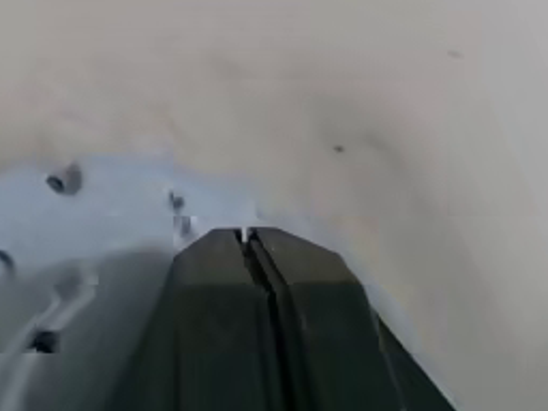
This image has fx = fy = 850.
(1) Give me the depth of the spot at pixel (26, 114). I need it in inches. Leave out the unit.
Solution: 5.9
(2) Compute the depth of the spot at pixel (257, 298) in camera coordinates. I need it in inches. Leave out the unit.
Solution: 2.9
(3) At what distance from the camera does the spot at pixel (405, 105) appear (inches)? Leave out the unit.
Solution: 9.6
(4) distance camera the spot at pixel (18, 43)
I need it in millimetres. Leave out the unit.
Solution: 156
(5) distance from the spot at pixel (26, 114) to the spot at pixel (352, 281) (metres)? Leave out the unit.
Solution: 0.092
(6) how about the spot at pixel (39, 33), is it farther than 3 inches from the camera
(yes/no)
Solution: yes
